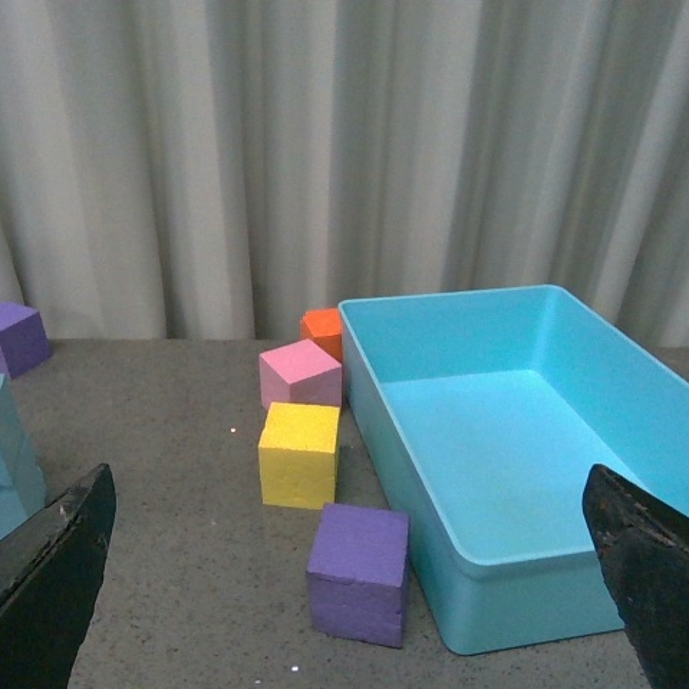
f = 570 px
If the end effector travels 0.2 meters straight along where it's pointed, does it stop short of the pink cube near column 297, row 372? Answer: yep
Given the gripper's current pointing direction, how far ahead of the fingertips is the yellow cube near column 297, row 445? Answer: 262 millimeters or so.
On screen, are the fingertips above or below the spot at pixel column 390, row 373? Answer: The fingertips appear below the spot at pixel column 390, row 373 in the 2D image.
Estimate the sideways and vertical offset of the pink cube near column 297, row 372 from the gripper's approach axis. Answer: Move the gripper 3 millimeters left and 212 millimeters down.
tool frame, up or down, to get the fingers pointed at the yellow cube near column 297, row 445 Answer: Move down.
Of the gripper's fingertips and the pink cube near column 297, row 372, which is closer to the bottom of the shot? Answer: The gripper's fingertips are nearer the bottom of the shot than the pink cube near column 297, row 372.
